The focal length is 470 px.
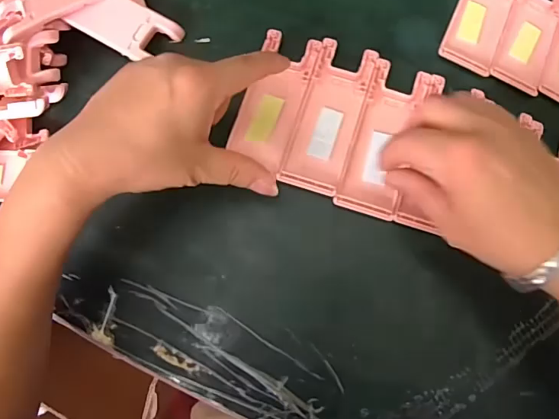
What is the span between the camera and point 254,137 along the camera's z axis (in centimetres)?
30.6

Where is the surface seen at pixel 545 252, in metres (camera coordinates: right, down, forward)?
(0.121, 0.019, 0.190)

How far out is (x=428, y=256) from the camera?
0.997 feet

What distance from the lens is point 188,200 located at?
31.9 centimetres

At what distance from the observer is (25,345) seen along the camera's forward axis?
225 mm

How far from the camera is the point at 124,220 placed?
1.031 feet

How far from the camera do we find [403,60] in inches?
12.16

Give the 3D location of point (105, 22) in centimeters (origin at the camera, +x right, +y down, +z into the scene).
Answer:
(-13.1, -13.8, 31.1)

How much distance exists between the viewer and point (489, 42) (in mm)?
303

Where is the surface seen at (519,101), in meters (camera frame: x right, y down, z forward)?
(0.169, -0.079, 0.296)

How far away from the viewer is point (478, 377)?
27.8cm

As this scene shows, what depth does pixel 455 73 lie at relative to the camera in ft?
1.006
